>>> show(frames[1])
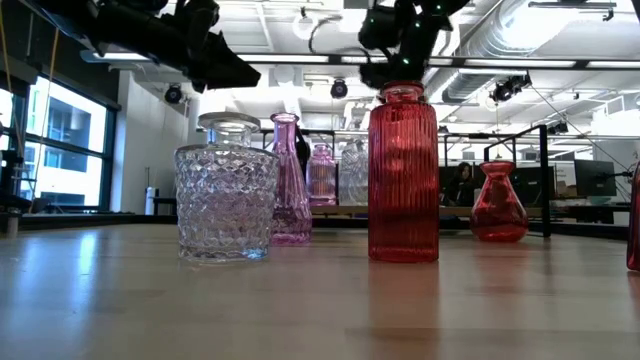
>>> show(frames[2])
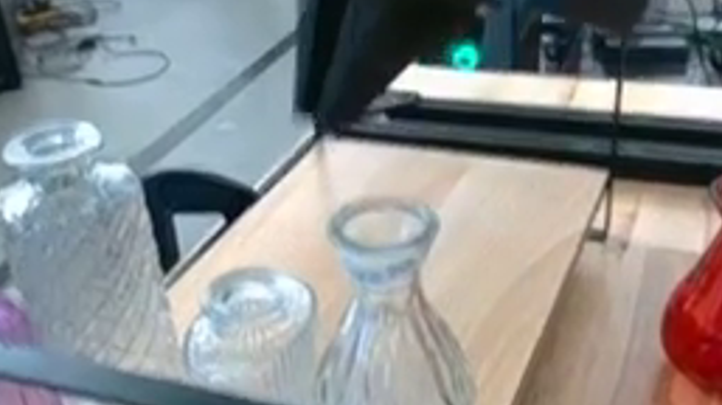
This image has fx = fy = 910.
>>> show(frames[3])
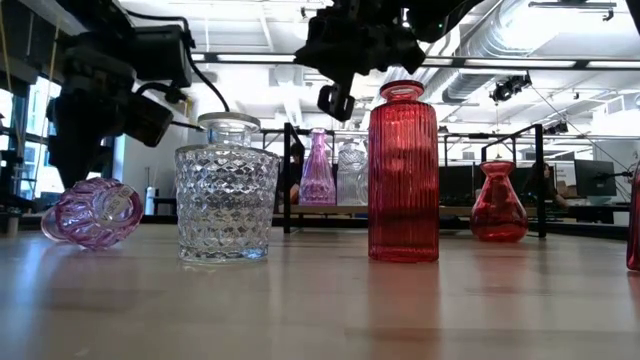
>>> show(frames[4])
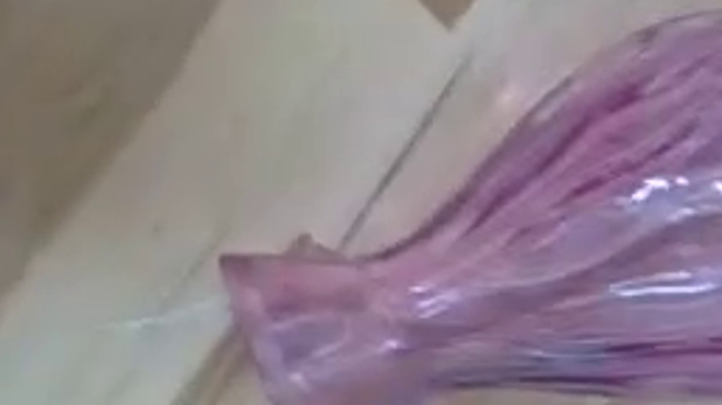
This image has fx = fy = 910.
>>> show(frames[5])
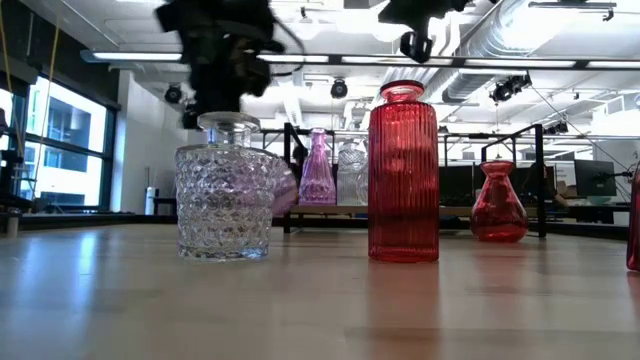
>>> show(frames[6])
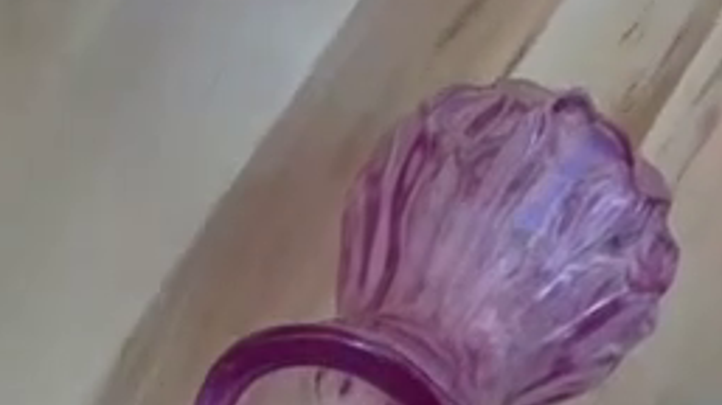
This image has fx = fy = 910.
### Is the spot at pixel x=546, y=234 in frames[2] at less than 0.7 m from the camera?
Yes

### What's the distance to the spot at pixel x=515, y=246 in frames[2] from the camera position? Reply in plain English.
The image puts the spot at pixel x=515, y=246 in frames[2] at a depth of 0.501 m.

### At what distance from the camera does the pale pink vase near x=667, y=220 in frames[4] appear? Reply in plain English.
The pale pink vase near x=667, y=220 in frames[4] has a depth from the camera of 0.132 m.

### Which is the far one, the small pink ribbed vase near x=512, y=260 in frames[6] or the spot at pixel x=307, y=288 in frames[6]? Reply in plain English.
Of the small pink ribbed vase near x=512, y=260 in frames[6] and the spot at pixel x=307, y=288 in frames[6], the one with the larger depth is the spot at pixel x=307, y=288 in frames[6].

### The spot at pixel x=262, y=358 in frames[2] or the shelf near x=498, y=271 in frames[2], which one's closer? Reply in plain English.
Measured from the camera, the closer of the shelf near x=498, y=271 in frames[2] and the spot at pixel x=262, y=358 in frames[2] is the spot at pixel x=262, y=358 in frames[2].

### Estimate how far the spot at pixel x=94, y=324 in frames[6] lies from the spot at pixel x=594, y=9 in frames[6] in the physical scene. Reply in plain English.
distance from the spot at pixel x=594, y=9 in frames[6] to the spot at pixel x=94, y=324 in frames[6] is roughly 0.155 m

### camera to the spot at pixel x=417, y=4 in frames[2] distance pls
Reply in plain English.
The camera is separated from the spot at pixel x=417, y=4 in frames[2] by 0.316 m.

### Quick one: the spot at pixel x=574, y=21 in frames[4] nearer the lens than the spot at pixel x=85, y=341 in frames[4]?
No

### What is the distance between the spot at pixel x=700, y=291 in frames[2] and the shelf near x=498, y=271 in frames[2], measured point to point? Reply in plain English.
Going straight from the spot at pixel x=700, y=291 in frames[2] to the shelf near x=498, y=271 in frames[2] covers 0.103 m.

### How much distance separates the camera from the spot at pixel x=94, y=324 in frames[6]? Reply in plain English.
The z-distance from the camera to the spot at pixel x=94, y=324 in frames[6] is 0.206 m.

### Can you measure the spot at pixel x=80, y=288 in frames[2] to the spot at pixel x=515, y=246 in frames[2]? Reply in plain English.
The spot at pixel x=80, y=288 in frames[2] and the spot at pixel x=515, y=246 in frames[2] are 0.252 m apart.

